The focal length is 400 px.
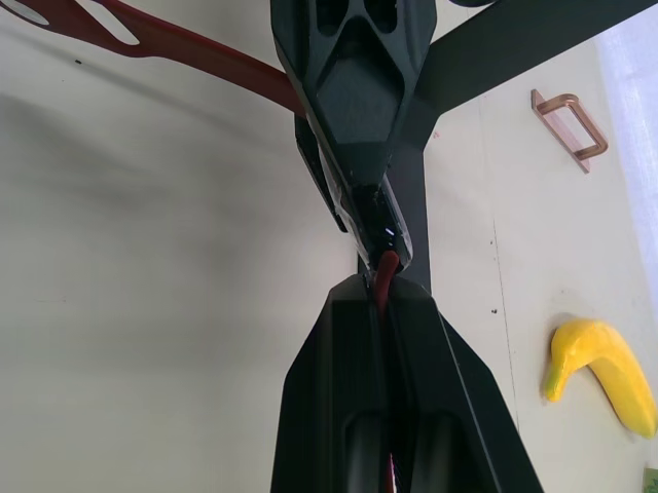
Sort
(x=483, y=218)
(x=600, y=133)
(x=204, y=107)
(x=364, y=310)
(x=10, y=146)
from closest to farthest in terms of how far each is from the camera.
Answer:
(x=364, y=310)
(x=10, y=146)
(x=204, y=107)
(x=483, y=218)
(x=600, y=133)

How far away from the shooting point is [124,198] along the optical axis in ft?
0.492

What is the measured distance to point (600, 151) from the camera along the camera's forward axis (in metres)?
0.452

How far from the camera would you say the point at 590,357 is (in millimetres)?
326

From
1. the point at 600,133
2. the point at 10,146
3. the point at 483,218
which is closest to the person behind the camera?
the point at 10,146

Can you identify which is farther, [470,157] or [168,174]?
[470,157]

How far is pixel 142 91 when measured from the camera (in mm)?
162

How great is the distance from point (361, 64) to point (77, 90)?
0.406ft

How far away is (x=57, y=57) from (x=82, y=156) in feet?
0.124

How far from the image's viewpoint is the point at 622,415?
15.10 inches

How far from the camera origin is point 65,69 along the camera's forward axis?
14.5 centimetres

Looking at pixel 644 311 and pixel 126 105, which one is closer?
pixel 126 105

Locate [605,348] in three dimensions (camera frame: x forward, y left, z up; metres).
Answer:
(0.334, -0.233, -0.088)

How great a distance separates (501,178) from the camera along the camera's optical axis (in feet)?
1.107

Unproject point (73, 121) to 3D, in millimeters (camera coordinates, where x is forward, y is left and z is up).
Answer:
(144, 92, 44)

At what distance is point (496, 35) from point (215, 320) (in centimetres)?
19.1

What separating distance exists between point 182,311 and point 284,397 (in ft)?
0.341

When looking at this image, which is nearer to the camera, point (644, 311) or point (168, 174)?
point (168, 174)

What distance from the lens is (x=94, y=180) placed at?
144 millimetres

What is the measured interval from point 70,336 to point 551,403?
0.340m

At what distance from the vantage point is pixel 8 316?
0.402ft

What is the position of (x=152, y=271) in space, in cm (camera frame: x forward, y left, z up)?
(15.1, 6.6, -1.0)

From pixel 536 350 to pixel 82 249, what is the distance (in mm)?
322
